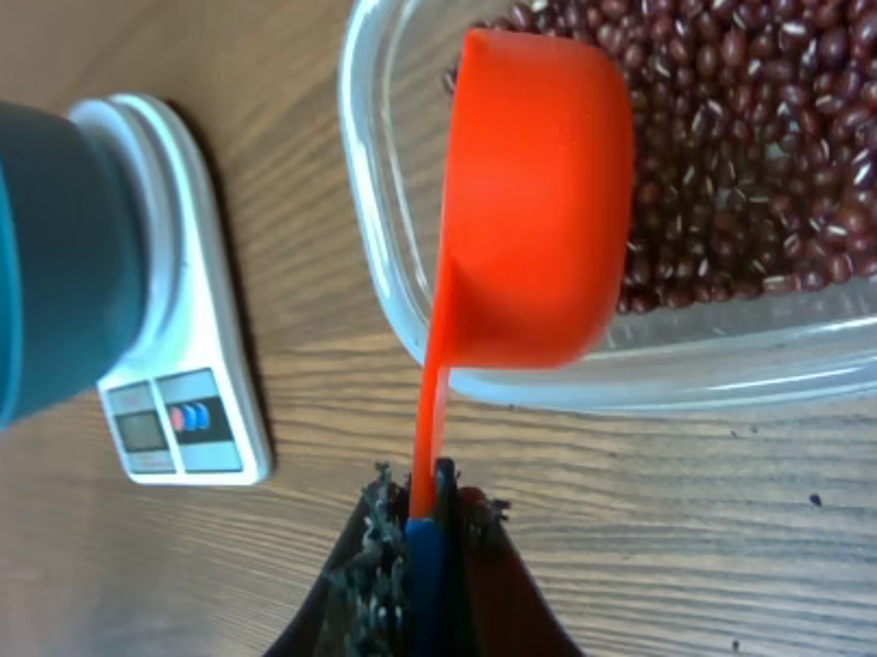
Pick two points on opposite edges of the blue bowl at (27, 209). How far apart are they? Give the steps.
Actual span ≈ 13.8 cm
Edge pixels: (18, 104), (48, 405)
Apparent span = sqrt((48 - 18)^2 + (405 - 104)^2) = 302 px
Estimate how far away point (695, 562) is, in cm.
20.9
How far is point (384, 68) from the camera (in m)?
0.18
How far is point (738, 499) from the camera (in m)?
0.20
